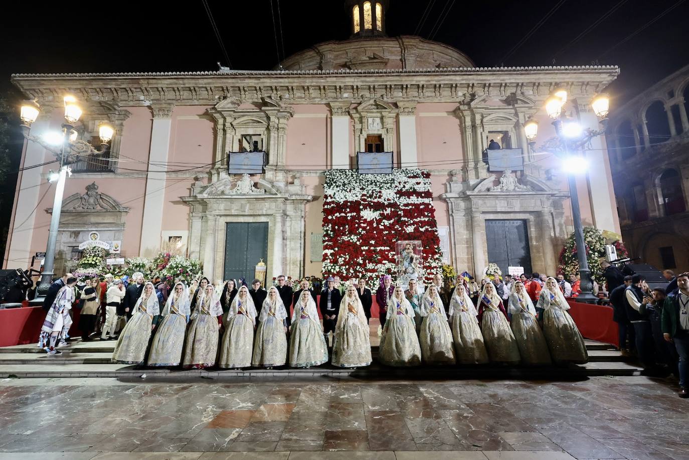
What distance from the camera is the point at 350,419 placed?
3.71 metres

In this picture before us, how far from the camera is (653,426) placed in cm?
348

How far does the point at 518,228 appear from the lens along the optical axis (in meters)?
13.0

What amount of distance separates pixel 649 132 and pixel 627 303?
19597mm

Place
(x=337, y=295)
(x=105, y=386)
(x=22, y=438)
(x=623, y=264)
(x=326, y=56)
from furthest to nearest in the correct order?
(x=326, y=56) → (x=623, y=264) → (x=337, y=295) → (x=105, y=386) → (x=22, y=438)

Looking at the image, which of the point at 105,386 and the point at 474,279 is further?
the point at 474,279

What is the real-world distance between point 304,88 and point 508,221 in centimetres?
1032

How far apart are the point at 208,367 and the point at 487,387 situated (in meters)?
4.67

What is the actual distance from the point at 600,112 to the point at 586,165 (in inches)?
260

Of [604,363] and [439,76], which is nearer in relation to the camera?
[604,363]

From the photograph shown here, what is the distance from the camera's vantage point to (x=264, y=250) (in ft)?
42.5

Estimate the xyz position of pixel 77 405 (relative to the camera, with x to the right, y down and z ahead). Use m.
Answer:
(-3.57, 2.35, 4.29)

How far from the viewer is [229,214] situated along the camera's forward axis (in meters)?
13.0

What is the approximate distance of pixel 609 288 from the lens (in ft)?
26.8

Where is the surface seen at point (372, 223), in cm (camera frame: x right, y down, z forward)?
(114, -27, 1288)

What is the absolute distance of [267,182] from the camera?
43.0ft

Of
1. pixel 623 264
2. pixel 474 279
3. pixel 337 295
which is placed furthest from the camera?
pixel 474 279

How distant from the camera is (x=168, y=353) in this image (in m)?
5.67

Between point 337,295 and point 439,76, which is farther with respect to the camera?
point 439,76

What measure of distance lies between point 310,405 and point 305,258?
8.87 metres

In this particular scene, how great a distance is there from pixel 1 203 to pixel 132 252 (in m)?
8.58

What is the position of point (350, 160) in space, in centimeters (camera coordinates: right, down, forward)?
(27, -296, 1375)

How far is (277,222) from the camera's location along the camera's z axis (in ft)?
42.4
